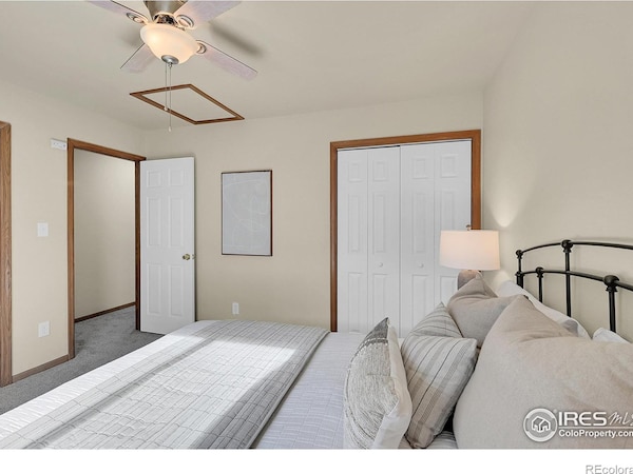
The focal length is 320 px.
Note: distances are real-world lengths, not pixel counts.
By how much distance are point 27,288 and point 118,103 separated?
185 centimetres

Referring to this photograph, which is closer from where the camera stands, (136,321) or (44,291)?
(44,291)

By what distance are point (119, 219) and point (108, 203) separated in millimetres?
294

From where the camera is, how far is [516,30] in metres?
1.91

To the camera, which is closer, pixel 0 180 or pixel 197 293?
pixel 0 180

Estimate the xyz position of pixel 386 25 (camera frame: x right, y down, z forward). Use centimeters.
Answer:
(41, -125, 188)

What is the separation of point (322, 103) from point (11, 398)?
11.5 feet

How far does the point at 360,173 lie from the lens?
10.5 feet

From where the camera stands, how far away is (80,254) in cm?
427

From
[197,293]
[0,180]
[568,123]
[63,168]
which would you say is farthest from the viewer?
[197,293]

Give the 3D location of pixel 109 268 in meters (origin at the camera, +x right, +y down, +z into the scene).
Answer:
(-3.04, 0.46, 4.67)

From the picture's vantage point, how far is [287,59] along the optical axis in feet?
7.43

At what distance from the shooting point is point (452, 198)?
2938 millimetres

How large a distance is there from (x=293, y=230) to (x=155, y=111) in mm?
1875

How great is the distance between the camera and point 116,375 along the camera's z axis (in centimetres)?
144

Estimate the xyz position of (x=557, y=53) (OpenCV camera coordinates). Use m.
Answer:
(1.06, -0.81, 1.41)

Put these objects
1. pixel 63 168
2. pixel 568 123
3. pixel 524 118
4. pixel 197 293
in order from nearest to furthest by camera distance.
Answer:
pixel 568 123, pixel 524 118, pixel 63 168, pixel 197 293

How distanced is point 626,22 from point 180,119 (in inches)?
142

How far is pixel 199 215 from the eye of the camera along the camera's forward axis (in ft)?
12.3

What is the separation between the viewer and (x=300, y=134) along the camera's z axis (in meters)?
3.35

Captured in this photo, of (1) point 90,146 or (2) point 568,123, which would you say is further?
(1) point 90,146

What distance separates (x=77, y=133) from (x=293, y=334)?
297cm

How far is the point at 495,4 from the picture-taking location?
171 cm
